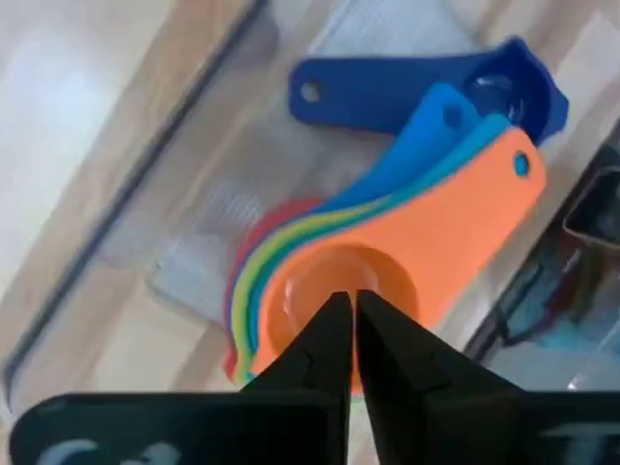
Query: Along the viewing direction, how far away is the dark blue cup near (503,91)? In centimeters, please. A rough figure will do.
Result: 21 centimeters.
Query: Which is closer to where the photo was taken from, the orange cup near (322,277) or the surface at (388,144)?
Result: The orange cup near (322,277), it seems.
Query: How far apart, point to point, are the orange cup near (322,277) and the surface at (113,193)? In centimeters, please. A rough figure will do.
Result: Best guess: 12 centimeters.
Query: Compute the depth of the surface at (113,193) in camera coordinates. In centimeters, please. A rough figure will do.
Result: 20 centimeters from the camera.
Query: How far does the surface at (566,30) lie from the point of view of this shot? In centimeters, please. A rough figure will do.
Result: 23 centimeters.
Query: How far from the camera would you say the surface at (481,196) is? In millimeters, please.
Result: Its depth is about 159 millimeters.
